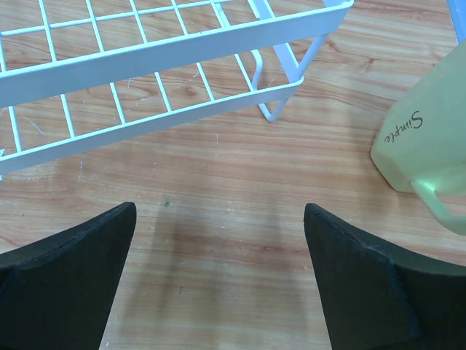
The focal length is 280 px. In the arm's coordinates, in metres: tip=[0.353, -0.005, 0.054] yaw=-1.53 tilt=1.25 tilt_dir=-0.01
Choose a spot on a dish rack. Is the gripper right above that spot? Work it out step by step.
Dish rack: pixel (55, 78)
Where the gripper would land: (210, 225)
Offset right in the picture: about -0.062 m
Offset up in the picture: about 0.026 m
Picture right, in the arm's axes = (cos(yaw), sin(yaw)) = (cos(-1.53), sin(-1.53)) = (0.041, -0.999)
Picture up, in the arm's axes = (-sin(yaw), cos(yaw)) = (0.999, 0.041)
Move = offset right * picture right + offset up * picture up = -0.062 * (0.041, -0.999) + 0.026 * (0.999, 0.041) = (0.023, 0.063) m
New position = tip + move = (0.353, -0.005) + (0.023, 0.063) = (0.376, 0.058) m
Length of the move = sqrt(0.023^2 + 0.063^2) = 0.067 m
Lined up (within 0.02 m)? 0.067 >= 0.02, so no
